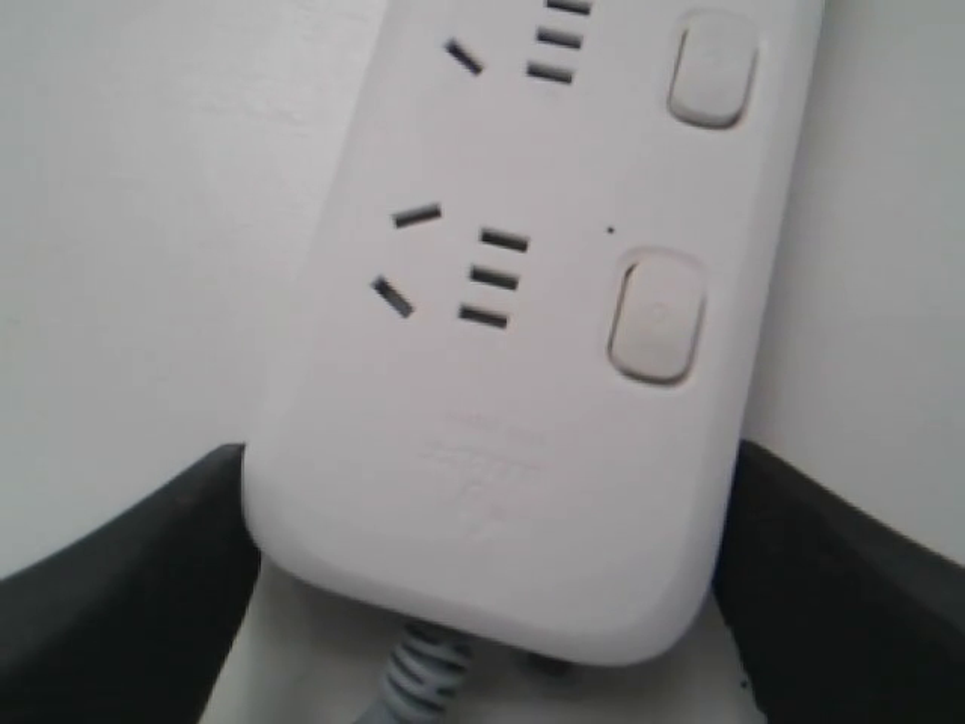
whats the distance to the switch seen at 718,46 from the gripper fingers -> 0.086 m
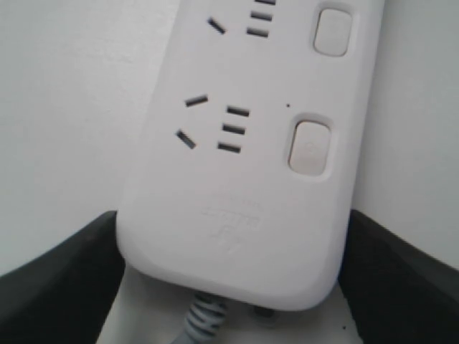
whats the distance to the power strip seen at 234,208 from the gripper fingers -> 0.021 m
